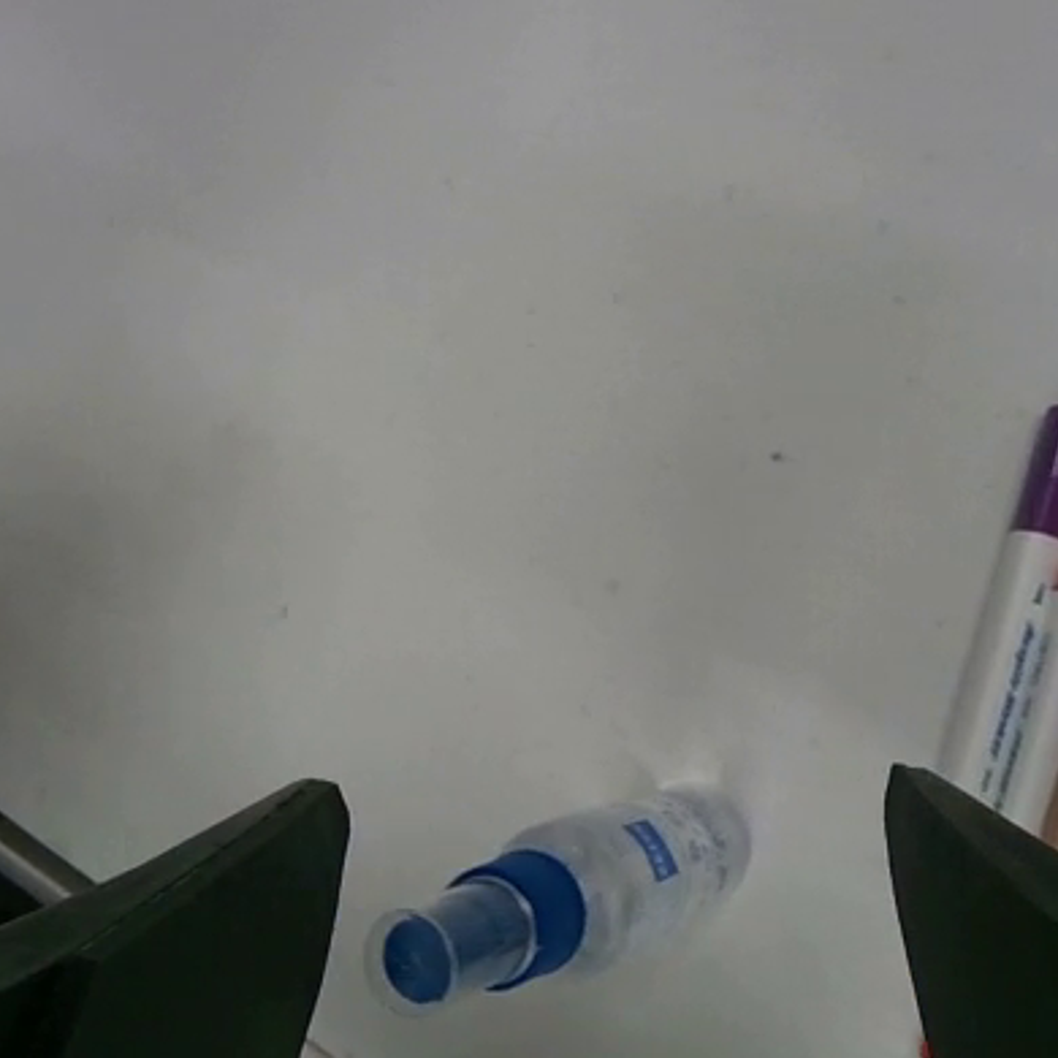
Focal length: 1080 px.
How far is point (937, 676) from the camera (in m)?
0.262
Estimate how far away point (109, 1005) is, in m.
0.086
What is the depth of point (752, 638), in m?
0.279
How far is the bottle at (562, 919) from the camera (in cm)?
20.2
